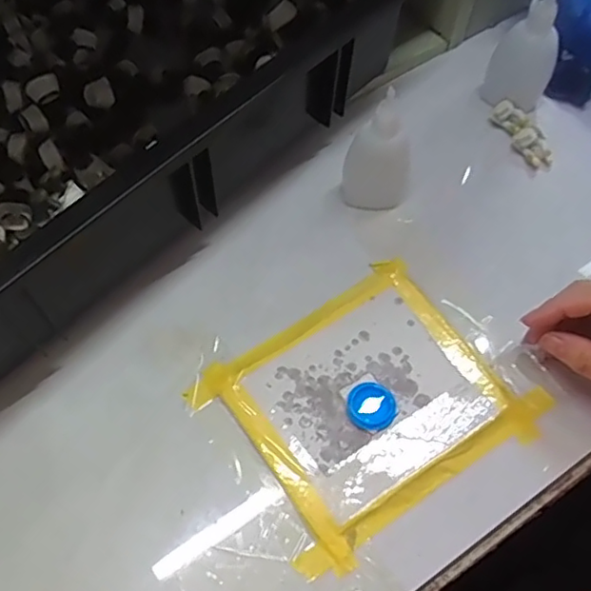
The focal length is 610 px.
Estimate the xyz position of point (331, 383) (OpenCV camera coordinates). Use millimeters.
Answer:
(23, 56, 383)

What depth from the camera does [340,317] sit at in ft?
1.328

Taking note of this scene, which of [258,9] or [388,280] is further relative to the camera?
[258,9]

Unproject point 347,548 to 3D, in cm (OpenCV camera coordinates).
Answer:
(2.9, 14.2, 33.6)

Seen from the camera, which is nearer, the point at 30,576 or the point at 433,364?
the point at 30,576

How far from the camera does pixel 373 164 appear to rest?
419 millimetres

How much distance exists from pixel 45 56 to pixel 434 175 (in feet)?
0.958

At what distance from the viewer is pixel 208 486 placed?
0.353 m

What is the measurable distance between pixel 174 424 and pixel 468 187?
27.7cm

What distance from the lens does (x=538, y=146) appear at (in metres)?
0.470

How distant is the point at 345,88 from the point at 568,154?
18.5 cm

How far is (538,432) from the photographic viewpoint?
0.377 meters

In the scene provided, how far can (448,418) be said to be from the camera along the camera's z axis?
373 millimetres

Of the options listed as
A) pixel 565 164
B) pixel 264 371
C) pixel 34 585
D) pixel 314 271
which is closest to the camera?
pixel 34 585

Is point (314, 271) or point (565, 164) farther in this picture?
point (565, 164)

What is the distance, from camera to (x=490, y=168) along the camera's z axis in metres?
0.469

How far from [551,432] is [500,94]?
0.276 m

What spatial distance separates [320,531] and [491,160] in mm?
301

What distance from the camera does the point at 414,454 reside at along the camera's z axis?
362 mm

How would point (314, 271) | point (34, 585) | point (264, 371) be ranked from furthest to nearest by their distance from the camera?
1. point (314, 271)
2. point (264, 371)
3. point (34, 585)

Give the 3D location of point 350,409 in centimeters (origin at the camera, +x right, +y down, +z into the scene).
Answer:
(3.4, 7.0, 37.2)

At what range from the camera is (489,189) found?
1.530 feet

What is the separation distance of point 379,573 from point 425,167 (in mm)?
284
